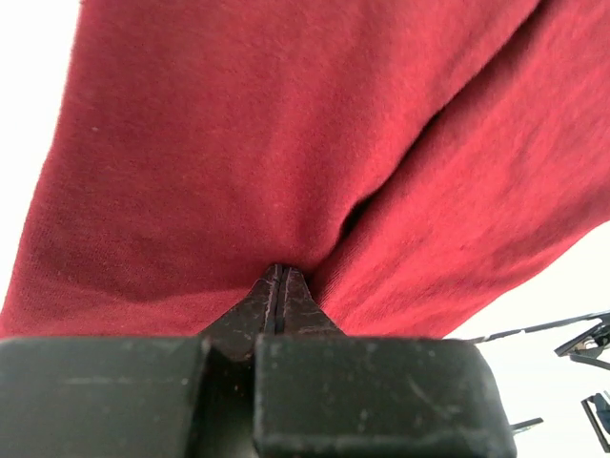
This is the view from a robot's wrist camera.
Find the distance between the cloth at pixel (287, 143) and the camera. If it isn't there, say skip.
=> Maybe 11.1 centimetres.
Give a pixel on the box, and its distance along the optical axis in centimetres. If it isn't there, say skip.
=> skip
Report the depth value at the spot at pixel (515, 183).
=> 16.5 centimetres from the camera.
